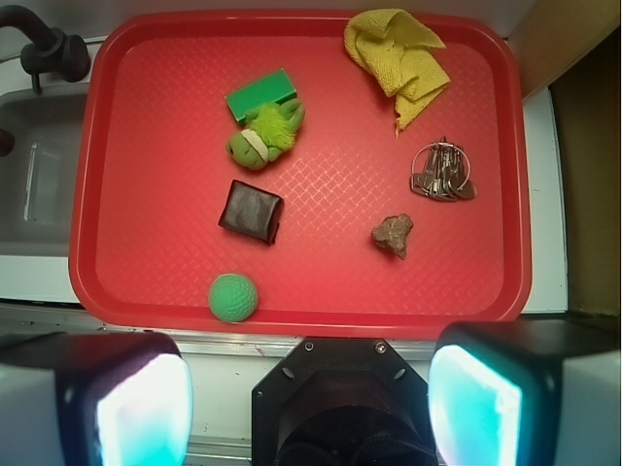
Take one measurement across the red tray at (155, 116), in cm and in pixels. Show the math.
Physical size ≈ 41.5 cm
Opposite edges: (78, 169), (525, 179)
Size in pixels = √((525 − 78)² + (179 − 169)²) = 447 px
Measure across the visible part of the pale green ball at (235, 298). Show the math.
Physical size ≈ 4.0 cm
Opposite edges: (209, 298), (258, 298)
Size in pixels = 258 − 209 = 49 px
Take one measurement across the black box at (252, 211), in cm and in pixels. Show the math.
Physical size ≈ 4.1 cm
Opposite edges: (244, 234), (261, 189)
Size in pixels = √((261 − 244)² + (234 − 189)²) = 48 px
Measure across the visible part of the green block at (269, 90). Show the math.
Physical size ≈ 6.0 cm
Opposite edges: (231, 109), (290, 81)
Size in pixels = √((290 − 231)² + (109 − 81)²) = 65 px
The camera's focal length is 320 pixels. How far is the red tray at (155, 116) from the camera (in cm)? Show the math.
Distance from the camera = focal length × physical size ÷ size in pixels = 320 × 41.5 ÷ 447 = 29.7 cm
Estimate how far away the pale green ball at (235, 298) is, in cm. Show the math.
Distance from the camera = focal length × physical size ÷ size in pixels = 320 × 4.0 ÷ 49 = 26.1 cm
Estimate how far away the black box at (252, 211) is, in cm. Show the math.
Distance from the camera = focal length × physical size ÷ size in pixels = 320 × 4.1 ÷ 48 = 27.3 cm
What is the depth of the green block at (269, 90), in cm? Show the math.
Distance from the camera = focal length × physical size ÷ size in pixels = 320 × 6.0 ÷ 65 = 29.5 cm
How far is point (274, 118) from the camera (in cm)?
27.4
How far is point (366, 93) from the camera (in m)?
0.304
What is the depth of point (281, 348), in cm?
28.8
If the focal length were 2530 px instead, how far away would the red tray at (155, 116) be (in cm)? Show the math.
Distance from the camera = focal length × physical size ÷ size in pixels = 2530 × 41.5 ÷ 447 = 234.9 cm
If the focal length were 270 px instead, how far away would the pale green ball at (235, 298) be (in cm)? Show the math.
Distance from the camera = focal length × physical size ÷ size in pixels = 270 × 4.0 ÷ 49 = 22.0 cm
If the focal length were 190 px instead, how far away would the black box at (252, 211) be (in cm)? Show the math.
Distance from the camera = focal length × physical size ÷ size in pixels = 190 × 4.1 ÷ 48 = 16.2 cm
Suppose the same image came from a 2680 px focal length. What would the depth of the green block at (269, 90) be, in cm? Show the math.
Distance from the camera = focal length × physical size ÷ size in pixels = 2680 × 6.0 ÷ 65 = 247.4 cm
